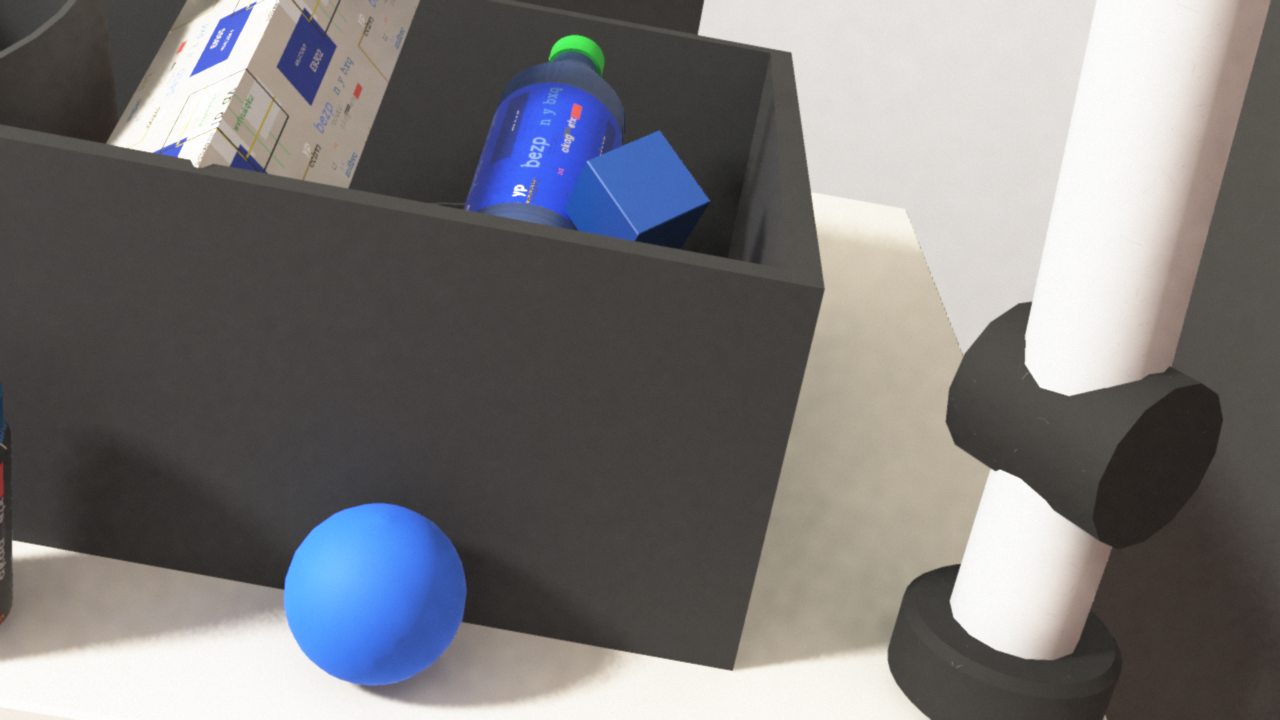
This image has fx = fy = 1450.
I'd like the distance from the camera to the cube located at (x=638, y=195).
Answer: About 62 centimetres
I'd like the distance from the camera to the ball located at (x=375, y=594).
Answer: About 51 centimetres
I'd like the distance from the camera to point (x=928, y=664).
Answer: About 58 centimetres
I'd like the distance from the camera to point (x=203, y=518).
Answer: About 58 centimetres
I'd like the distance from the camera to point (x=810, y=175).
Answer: About 338 centimetres
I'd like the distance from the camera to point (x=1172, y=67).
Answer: About 47 centimetres
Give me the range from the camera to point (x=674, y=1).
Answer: About 111 centimetres
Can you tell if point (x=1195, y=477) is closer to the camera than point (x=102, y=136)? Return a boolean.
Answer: True
